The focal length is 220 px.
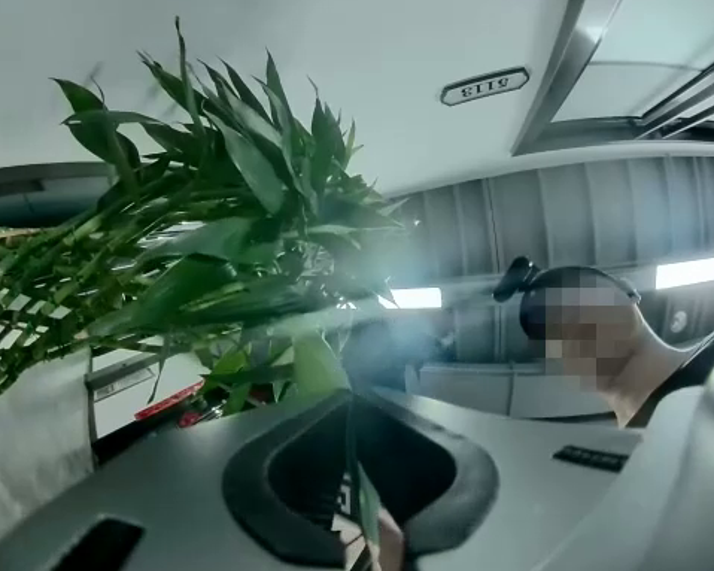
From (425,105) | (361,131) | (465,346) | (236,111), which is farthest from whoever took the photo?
(465,346)

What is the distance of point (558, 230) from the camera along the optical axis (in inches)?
61.70

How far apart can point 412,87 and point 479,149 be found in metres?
0.791

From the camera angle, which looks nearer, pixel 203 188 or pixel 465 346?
pixel 203 188

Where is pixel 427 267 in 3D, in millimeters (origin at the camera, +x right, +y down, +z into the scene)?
(716, -180, 2239)

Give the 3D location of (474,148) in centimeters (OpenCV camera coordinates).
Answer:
(62.0, -71.4, 98.5)

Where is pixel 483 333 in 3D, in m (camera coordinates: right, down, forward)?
(1.295, 0.499, 2.121)

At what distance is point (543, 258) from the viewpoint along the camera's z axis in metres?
1.689

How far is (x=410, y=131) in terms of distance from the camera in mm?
744

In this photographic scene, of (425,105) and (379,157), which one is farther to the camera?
(379,157)

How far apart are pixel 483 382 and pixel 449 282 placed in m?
1.042

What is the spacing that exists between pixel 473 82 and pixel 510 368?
2258 mm

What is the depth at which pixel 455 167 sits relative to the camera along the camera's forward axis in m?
1.336

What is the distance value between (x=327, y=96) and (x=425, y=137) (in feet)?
1.746

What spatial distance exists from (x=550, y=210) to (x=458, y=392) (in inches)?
76.50

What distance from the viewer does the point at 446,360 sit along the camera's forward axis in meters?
2.381

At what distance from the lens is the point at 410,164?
117.3 cm

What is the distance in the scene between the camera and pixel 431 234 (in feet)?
7.001

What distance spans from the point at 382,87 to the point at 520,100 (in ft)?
1.676

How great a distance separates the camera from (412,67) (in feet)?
1.269

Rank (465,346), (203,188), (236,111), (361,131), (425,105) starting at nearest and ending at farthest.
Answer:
1. (236,111)
2. (203,188)
3. (425,105)
4. (361,131)
5. (465,346)

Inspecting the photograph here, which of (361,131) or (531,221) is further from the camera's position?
(531,221)

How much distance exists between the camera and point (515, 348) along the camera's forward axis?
1990 millimetres
